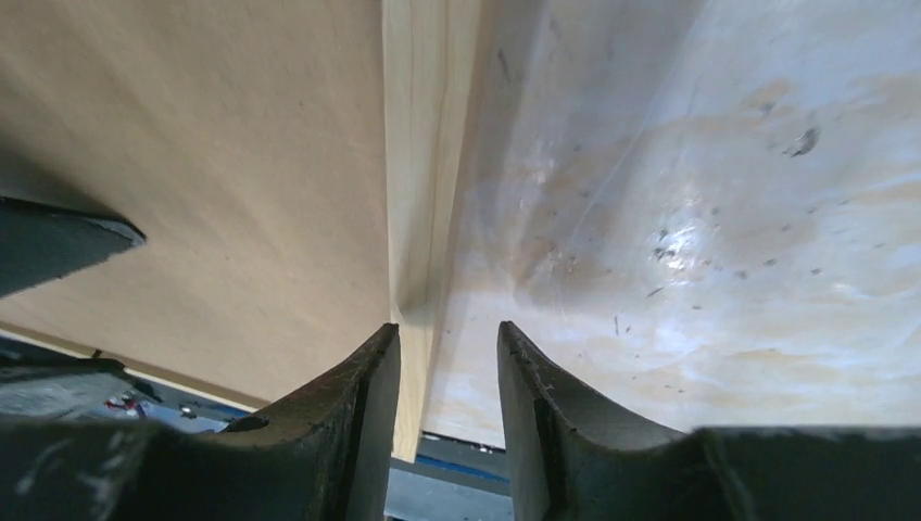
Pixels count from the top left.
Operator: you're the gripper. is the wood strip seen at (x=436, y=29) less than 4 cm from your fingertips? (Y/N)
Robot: N.
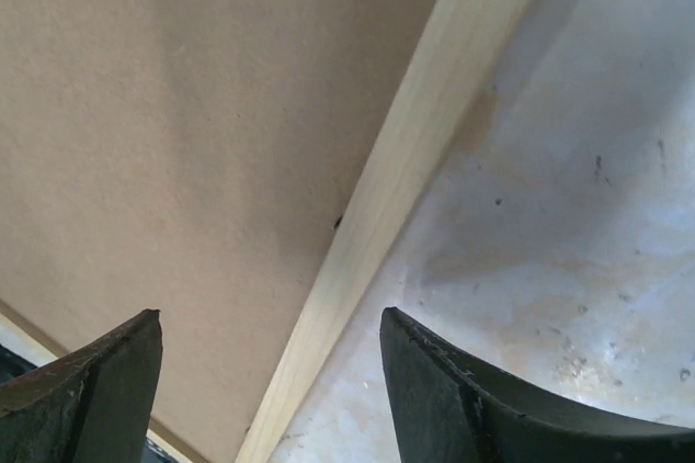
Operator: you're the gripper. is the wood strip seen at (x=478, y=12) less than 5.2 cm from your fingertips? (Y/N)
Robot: N.
